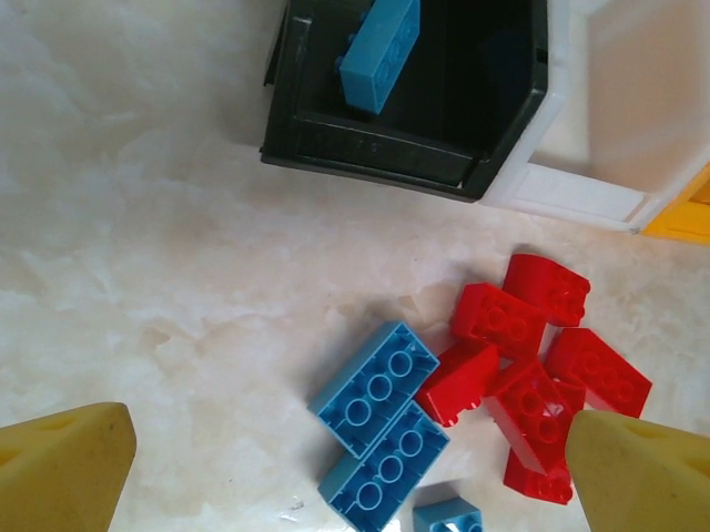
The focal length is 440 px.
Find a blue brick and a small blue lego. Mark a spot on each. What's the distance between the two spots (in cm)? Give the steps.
Blue brick: at (381, 379), depth: about 22.1 cm
Small blue lego: at (449, 515), depth: about 22.7 cm
Difference across the image: about 8.2 cm
Depth difference = 22.7 - 22.1 = 0.6 cm
Straight-line distance = sqrt(difference across the image^2 + depth difference^2) = sqrt(8.2^2 + 0.6^2) = 8.2 cm
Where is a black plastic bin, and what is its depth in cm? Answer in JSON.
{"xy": [467, 94], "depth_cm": 24.7}
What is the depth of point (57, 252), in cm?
19.6
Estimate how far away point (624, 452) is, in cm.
7.7
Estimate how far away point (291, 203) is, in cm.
23.5
